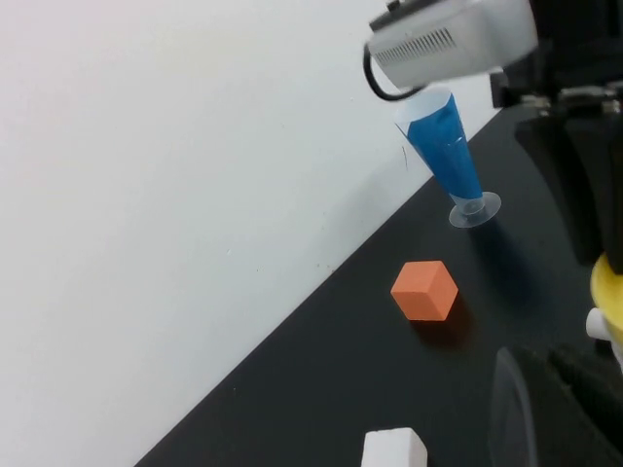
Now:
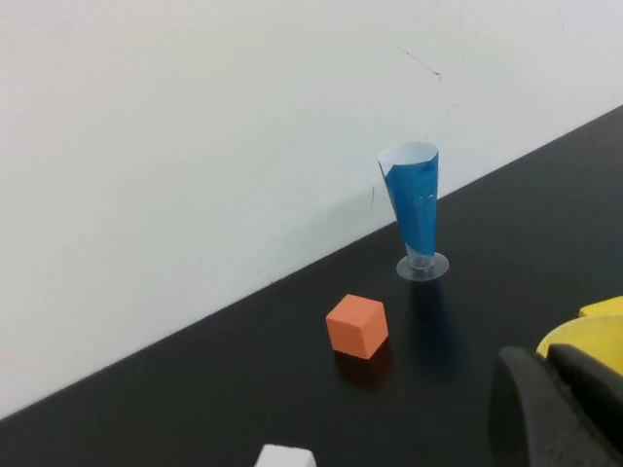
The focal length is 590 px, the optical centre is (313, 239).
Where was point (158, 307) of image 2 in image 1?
[233, 329]
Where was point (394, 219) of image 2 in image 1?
[431, 174]
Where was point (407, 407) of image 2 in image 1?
[495, 356]
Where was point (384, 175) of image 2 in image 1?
[406, 135]
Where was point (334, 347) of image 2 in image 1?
[408, 318]
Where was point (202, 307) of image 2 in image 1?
[275, 316]
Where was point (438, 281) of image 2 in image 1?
[495, 220]
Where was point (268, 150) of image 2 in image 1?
[286, 148]
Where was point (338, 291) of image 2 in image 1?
[397, 261]
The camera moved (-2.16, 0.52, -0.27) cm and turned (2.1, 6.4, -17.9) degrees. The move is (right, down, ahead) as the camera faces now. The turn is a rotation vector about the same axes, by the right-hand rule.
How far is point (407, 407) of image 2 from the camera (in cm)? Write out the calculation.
Same point in image 1: (495, 356)
Lens distortion: small
Without the rotation = (495, 356) rotated by (-2.1, -6.4, 17.9) degrees = (380, 415)
Disparity in x = 380 − 407 = -27 px
Pixels from centre = 380 − 313 = 67 px
Depth = (focal length × move right − pixels from centre × move ahead) ÷ disparity = (590 × (-2.16) − 67 × (-0.27)) ÷ (-27) = (-1274.4 − (-18.09)) ÷ (-27) = -1256.31 ÷ (-27) = 46.5 cm
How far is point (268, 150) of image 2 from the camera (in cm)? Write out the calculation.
Same point in image 1: (286, 148)
Lens distortion: small
Without the rotation = (286, 148) rotated by (-2.1, -6.4, 17.9) degrees = (247, 155)
Disparity in x = 247 − 268 = -21 px
Pixels from centre = 247 − 313 = -66 px
Depth = (focal length × move right − pixels from centre × move ahead) ÷ disparity = (590 × (-2.16) − (-66) × (-0.27)) ÷ (-21) = (-1274.4 − 17.82) ÷ (-21) = -1292.22 ÷ (-21) = 61.5 cm
